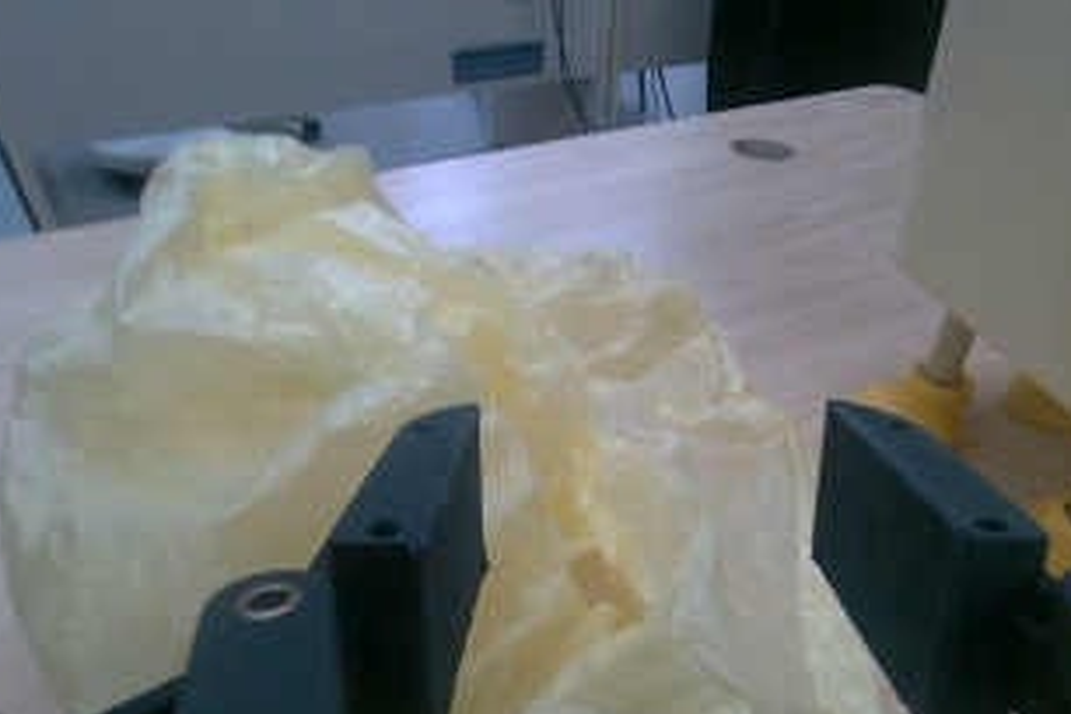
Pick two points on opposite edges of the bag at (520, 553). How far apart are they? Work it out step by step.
Actual size ~ 21.1 cm
Endpoints: (22, 358), (879, 694)
Size in the image = sqrt((879 - 22)**2 + (694 - 358)**2) = 921 px
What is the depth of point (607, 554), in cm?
18.8
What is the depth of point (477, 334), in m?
0.160
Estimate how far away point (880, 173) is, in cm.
54.8
